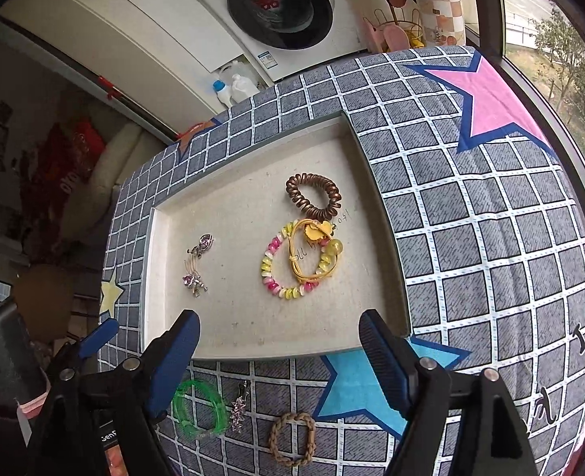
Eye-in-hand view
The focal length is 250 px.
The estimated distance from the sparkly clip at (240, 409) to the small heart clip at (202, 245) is nineteen centimetres.
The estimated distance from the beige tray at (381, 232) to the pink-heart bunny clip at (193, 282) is twenty centimetres.
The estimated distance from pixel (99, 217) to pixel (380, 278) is one hundred forty-two centimetres.
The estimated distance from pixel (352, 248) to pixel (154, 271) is twenty-six centimetres.
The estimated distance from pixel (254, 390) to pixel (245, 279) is eleven centimetres.
